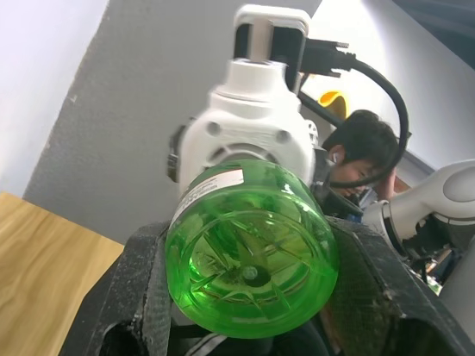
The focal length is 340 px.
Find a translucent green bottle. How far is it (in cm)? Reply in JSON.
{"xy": [253, 256], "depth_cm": 8.6}
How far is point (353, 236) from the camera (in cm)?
7.8
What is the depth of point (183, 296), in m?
0.09
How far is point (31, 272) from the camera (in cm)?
45.9
